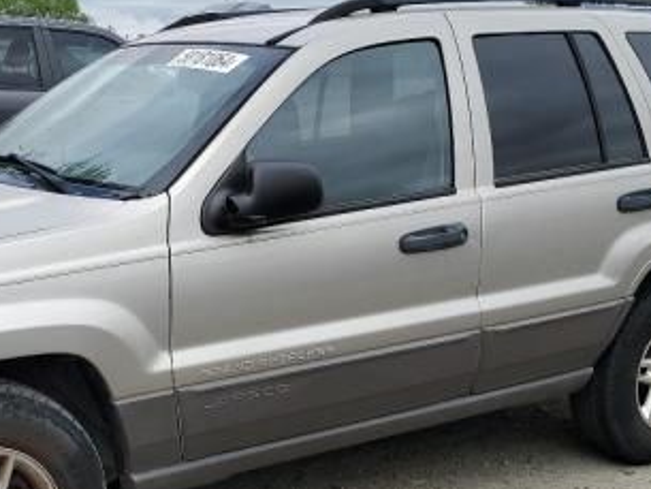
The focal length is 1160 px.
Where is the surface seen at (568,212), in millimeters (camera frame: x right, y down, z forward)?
(889, -112, 4418)

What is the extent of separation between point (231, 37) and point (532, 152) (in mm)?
1175

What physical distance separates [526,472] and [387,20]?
1.92m

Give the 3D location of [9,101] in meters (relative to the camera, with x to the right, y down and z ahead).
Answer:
(-2.33, -1.06, 8.49)

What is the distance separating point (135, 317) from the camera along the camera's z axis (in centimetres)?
337

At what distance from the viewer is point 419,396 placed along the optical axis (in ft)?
13.5

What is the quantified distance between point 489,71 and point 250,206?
4.26 ft

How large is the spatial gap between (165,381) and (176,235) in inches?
17.2

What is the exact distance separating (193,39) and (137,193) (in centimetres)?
104

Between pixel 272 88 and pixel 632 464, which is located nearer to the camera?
pixel 272 88

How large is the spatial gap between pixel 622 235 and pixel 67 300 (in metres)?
2.30

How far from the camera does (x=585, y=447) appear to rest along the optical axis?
504 centimetres

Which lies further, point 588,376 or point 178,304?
point 588,376

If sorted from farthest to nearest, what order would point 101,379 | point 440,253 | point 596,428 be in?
point 596,428 > point 440,253 > point 101,379

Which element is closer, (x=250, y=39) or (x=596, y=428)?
(x=250, y=39)

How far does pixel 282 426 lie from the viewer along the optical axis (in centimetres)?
376

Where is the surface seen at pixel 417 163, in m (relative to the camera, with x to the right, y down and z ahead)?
(0.31, -0.27, 4.08)

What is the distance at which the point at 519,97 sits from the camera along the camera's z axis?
440 centimetres

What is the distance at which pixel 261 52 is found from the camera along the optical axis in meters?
3.92

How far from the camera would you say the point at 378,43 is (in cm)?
407

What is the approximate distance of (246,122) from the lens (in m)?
3.68

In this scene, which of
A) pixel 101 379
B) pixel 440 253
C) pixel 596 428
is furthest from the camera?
pixel 596 428

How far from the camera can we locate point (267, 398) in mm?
3675
